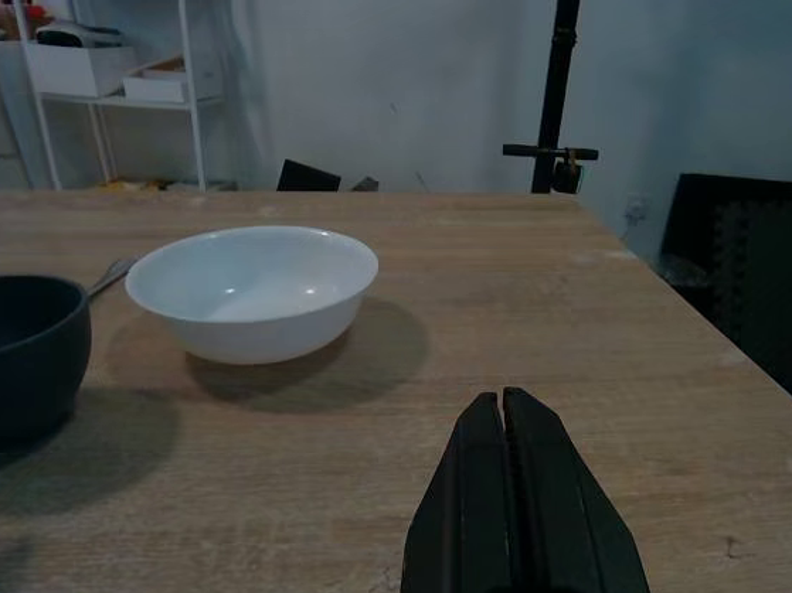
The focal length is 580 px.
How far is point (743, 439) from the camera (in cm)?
29.8
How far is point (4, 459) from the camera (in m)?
0.271
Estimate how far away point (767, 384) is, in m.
0.346
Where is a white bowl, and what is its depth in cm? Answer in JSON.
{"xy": [254, 293], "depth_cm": 40.7}
